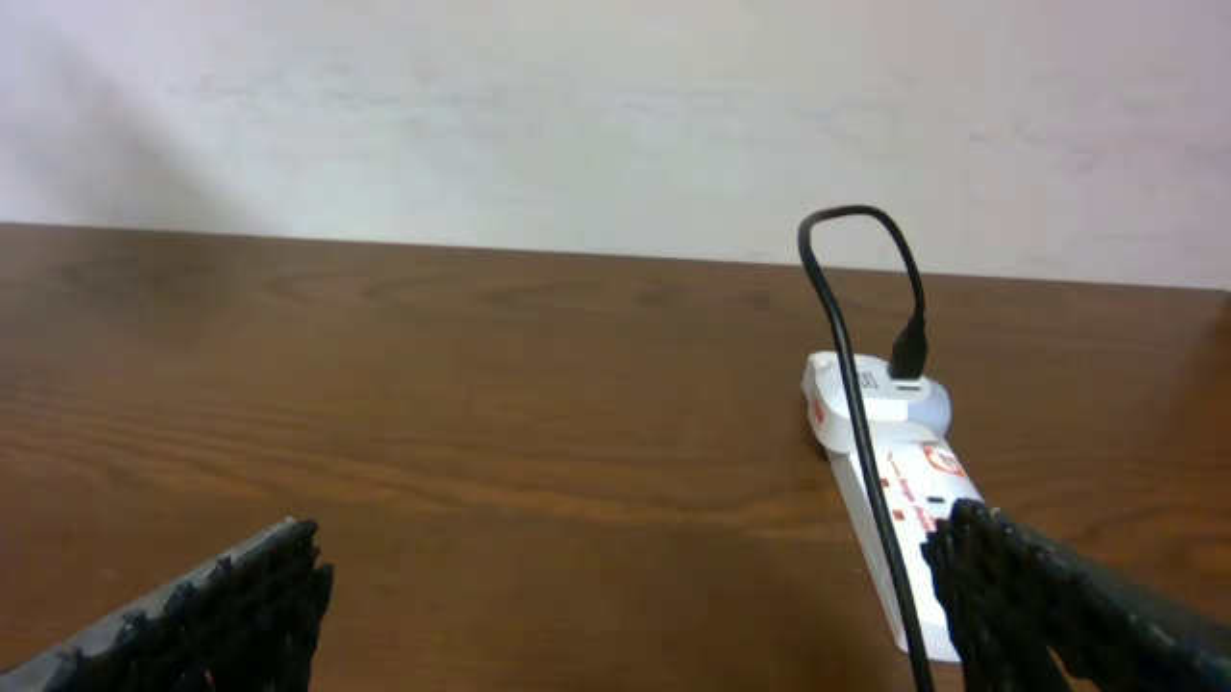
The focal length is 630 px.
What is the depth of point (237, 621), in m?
0.080
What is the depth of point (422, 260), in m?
0.591
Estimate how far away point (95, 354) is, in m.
0.439
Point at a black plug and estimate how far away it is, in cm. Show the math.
Pixel: (908, 358)
Edges: (902, 379), (918, 317)
Apparent span = sqrt((918 - 902)^2 + (379 - 317)^2) = 64 px
Actual span ≈ 3.4 cm
Depth = focal length * actual span / apparent span = 630 * 3.4 / 64 = 33.5 cm
